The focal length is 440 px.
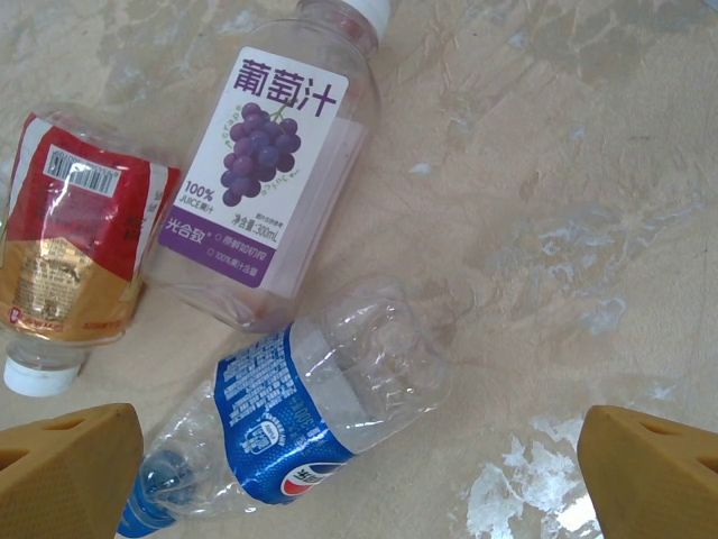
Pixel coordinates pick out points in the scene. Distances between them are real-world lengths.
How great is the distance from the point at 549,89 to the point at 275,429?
188 millimetres

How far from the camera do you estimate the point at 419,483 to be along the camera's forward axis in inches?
7.50

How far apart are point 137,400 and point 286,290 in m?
0.109

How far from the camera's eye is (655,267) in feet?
0.599

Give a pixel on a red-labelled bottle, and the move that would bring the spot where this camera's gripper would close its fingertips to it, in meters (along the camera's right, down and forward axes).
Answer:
(80, 236), offset (-0.112, -0.046, 0.083)

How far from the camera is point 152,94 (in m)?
0.246

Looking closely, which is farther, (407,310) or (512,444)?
(512,444)

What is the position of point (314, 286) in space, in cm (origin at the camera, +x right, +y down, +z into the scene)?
(-2.0, 1.0, 21.1)

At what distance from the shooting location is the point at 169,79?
0.245 m

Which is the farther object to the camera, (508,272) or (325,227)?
(325,227)

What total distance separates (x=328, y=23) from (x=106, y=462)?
0.177m

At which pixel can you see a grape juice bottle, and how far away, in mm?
(269, 168), 181 mm

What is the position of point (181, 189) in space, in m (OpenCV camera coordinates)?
(-0.074, -0.033, 0.187)

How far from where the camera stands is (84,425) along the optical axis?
0.262ft

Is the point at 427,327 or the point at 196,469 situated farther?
the point at 427,327

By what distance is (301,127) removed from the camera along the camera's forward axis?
0.589 ft

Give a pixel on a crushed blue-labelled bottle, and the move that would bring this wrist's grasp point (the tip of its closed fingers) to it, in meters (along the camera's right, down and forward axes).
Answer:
(291, 428), offset (-0.024, 0.024, 0.064)

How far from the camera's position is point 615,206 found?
0.620ft

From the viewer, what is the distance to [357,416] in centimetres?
15.6

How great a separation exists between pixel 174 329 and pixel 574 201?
0.657 feet
